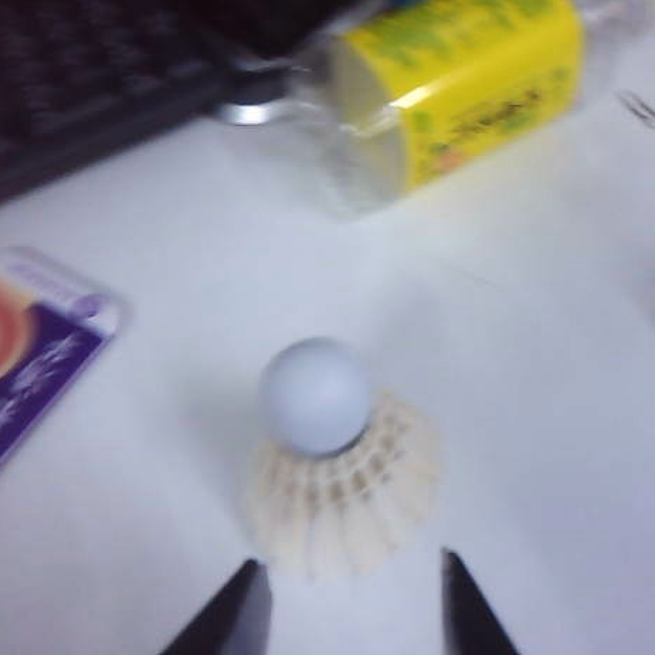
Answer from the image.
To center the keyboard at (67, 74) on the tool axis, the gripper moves 14.2 centimeters left and 3.6 centimeters up.
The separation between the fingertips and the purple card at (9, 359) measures 19.7 centimeters.
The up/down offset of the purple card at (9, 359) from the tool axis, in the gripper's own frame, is 4.8 centimeters down.
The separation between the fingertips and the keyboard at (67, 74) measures 26.8 centimeters.
